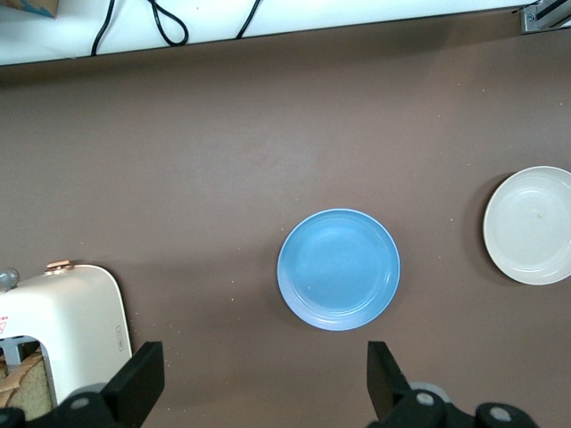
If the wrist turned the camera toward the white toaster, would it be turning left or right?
left
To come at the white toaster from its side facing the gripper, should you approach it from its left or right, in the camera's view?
right
